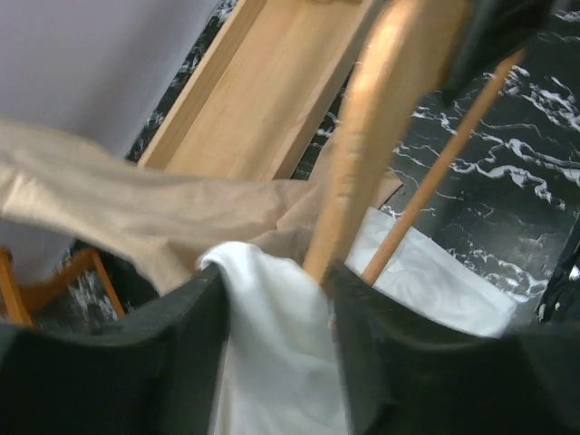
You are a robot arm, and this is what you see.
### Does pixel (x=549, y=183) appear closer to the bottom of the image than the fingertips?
no

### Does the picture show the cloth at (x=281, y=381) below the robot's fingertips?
yes

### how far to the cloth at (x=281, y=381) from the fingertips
~4.6 cm

